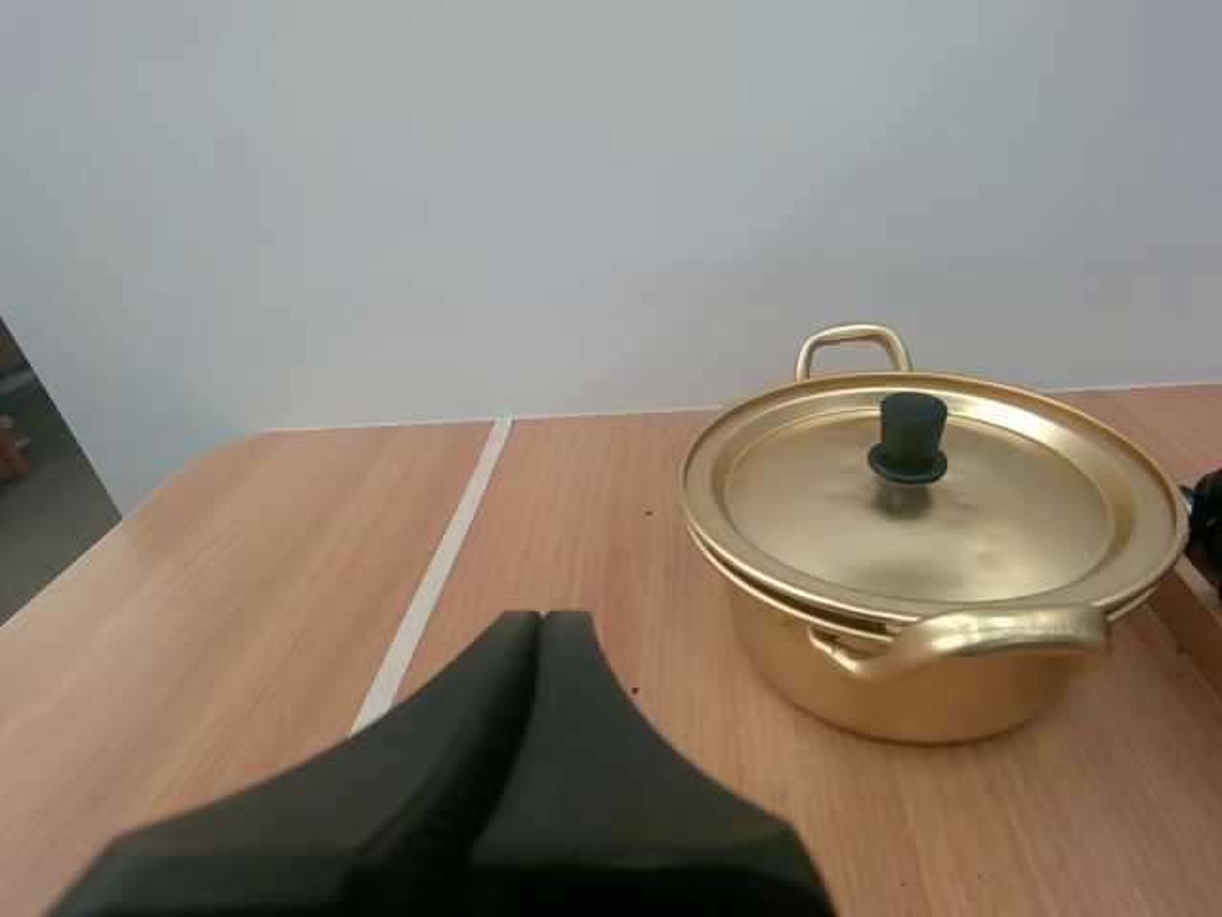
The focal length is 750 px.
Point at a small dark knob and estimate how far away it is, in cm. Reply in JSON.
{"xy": [909, 457], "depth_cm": 26.3}
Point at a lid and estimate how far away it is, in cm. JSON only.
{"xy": [965, 491], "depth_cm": 25.9}
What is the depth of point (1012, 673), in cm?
21.9
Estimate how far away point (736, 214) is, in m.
0.428
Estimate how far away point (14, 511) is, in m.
1.973
